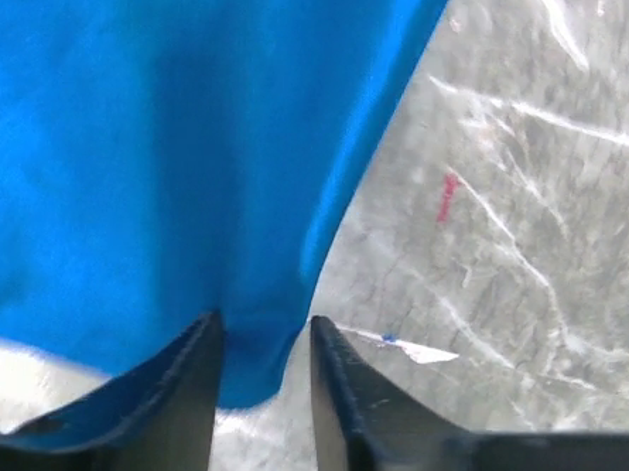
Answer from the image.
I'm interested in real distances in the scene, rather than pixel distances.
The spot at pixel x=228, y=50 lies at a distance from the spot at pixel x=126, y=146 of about 3.6 cm.
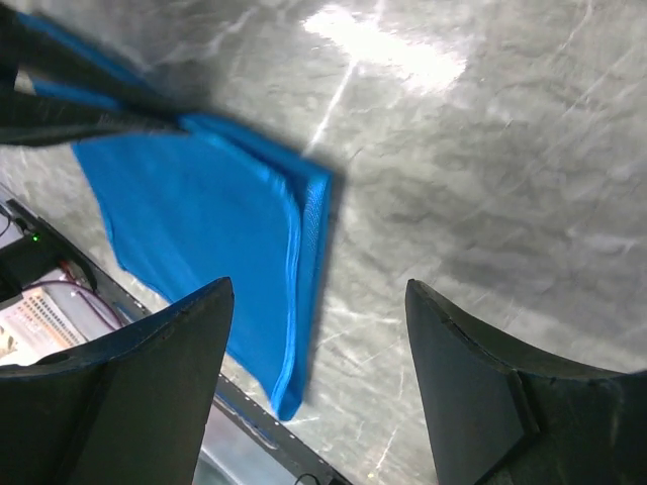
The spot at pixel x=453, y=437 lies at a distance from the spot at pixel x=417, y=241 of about 8.0 cm.
